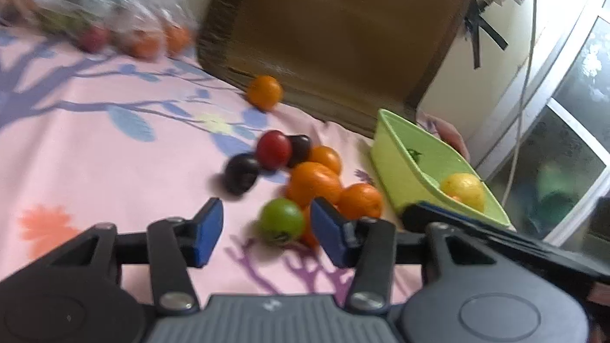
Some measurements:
Relative to the yellow fruit at pixel (467, 187), is the green fruit at pixel (281, 220) farther from or closer to the camera?
a: farther b: closer
b: closer
Is the green fruit at pixel (281, 220) under 0.06 meters across?
a: No b: Yes
b: Yes
i need to know: does the green basket at pixel (406, 184) go farther from the camera or closer to the camera when it's moved to the green fruit at pixel (281, 220)?
a: farther b: closer
b: closer
Along the horizontal axis of the image, is the green fruit at pixel (281, 220) left or right of the yellow fruit at pixel (467, 187)?
a: left b: right
a: left
On the image's horizontal axis, does the green fruit at pixel (281, 220) fall left or right of the green basket at pixel (406, 184)?
a: right b: left
b: left
